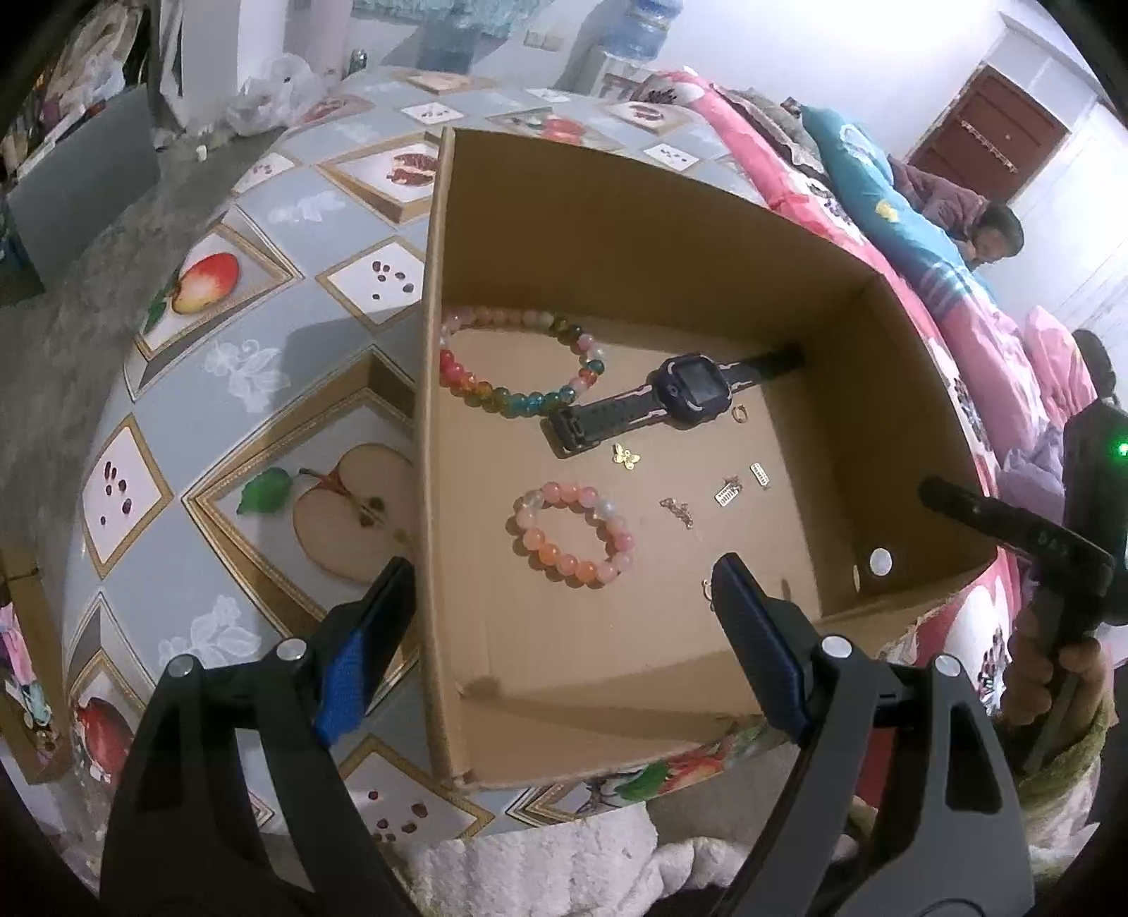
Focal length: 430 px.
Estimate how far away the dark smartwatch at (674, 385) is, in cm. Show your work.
Real span: about 4.3 cm
Edge pixels: (664, 361), (691, 426)
Span in pixels = sqrt((691 - 664)^2 + (426 - 361)^2) = 70 px
Depth = focal length * real span / span in pixels = 430 * 4.3 / 70 = 26.4 cm
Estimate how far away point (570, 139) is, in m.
0.402
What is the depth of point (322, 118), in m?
0.299
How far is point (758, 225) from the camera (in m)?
0.208
